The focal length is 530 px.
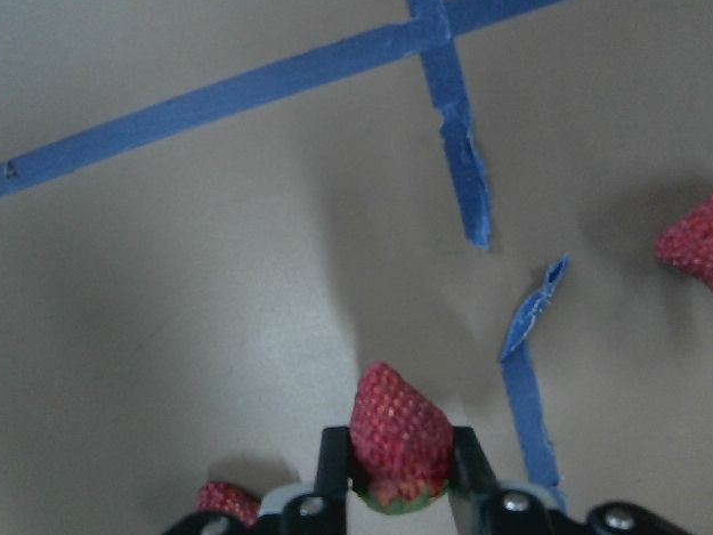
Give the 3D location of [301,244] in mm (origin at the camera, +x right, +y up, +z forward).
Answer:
(-17, 7, 163)

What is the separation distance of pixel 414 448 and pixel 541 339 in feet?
0.181

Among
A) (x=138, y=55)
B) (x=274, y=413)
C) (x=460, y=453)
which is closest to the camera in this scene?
(x=460, y=453)

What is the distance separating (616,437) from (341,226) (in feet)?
0.357

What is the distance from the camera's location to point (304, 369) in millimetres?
173

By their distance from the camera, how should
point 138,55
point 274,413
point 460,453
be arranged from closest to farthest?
point 460,453 → point 138,55 → point 274,413

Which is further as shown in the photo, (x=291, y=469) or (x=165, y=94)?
(x=291, y=469)

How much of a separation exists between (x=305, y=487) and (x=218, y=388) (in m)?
0.069

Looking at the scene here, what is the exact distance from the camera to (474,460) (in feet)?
0.424

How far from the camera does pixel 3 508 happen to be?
0.663 ft

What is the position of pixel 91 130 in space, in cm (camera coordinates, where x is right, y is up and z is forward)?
(-8.2, 4.2, 16.3)

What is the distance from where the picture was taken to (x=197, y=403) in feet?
0.593

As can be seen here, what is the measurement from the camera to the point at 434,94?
14.9 cm

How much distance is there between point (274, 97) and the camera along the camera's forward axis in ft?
0.506

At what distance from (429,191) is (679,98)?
0.071 m

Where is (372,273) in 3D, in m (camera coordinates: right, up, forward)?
(0.005, -0.002, 0.163)

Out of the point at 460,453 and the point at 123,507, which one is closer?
the point at 460,453

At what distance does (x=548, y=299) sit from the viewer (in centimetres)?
15.8

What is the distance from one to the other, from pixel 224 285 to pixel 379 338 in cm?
5.2

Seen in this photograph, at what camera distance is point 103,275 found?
17.4 cm

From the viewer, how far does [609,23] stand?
0.458ft

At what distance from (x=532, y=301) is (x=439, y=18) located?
8.5 cm

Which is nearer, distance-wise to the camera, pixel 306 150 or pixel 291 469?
pixel 306 150
